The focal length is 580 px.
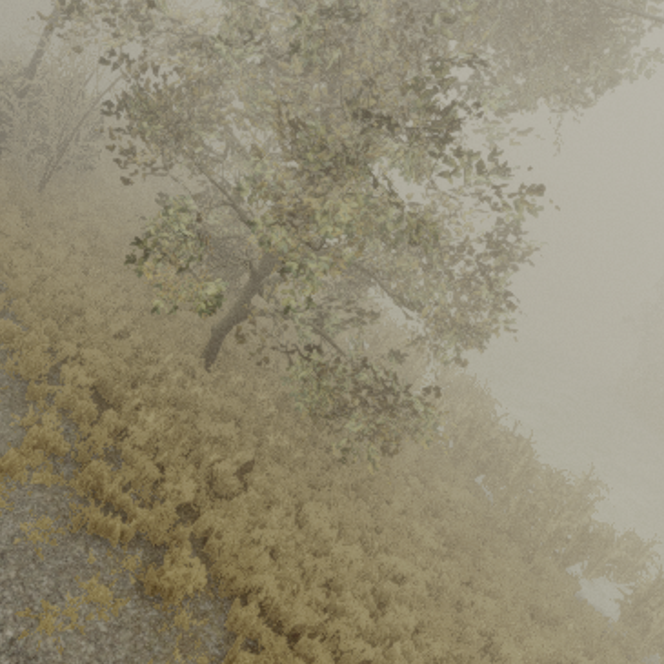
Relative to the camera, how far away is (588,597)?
49.5 feet

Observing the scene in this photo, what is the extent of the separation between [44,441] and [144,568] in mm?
2674

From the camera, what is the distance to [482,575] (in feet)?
41.5

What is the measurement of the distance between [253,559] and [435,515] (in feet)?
21.6

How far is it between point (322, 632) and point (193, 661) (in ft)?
7.75

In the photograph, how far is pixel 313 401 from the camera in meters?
11.6

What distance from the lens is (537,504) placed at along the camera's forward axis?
14499 millimetres

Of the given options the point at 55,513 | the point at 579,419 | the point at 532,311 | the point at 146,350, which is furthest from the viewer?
the point at 532,311

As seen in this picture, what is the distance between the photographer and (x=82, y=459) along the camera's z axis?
31.8ft

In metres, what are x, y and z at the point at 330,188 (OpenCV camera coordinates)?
(-0.04, -2.29, 8.98)

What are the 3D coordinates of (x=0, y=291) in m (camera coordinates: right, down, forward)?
(-7.53, -0.95, 12.90)

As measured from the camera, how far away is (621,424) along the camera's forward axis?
33734mm

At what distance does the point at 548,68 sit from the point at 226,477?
388 inches

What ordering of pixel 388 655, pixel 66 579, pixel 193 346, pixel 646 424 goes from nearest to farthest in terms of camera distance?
pixel 66 579
pixel 388 655
pixel 193 346
pixel 646 424

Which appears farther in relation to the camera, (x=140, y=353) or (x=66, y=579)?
(x=140, y=353)

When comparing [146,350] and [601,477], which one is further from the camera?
[601,477]

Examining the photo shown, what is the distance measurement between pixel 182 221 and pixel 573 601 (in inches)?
471

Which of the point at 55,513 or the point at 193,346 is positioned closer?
the point at 55,513

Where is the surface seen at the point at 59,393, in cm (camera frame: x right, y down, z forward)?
(-487, 106, 1032)

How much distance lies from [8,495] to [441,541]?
8772mm

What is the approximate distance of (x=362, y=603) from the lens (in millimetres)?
10278

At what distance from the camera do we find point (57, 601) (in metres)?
7.53
